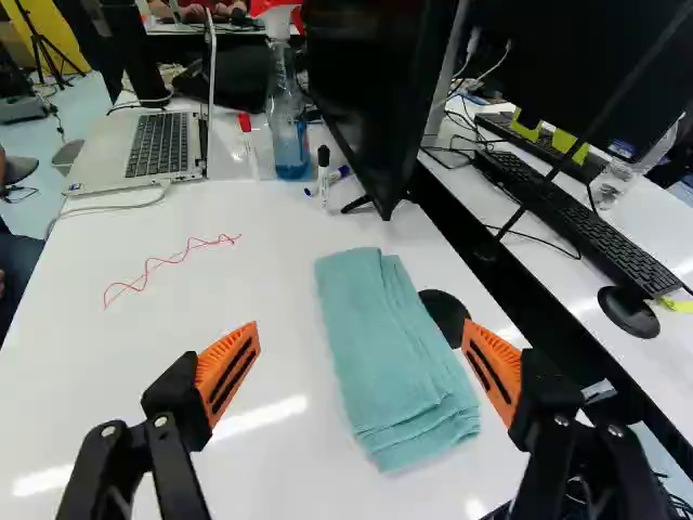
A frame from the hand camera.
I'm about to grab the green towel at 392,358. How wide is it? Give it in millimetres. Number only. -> 130
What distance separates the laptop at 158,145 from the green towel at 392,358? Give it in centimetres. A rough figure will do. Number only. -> 63
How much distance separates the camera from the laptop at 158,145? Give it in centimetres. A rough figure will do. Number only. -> 53
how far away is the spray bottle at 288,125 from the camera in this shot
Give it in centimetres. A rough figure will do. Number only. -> 45
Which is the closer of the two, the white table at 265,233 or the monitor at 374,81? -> monitor
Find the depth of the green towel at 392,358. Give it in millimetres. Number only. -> 281
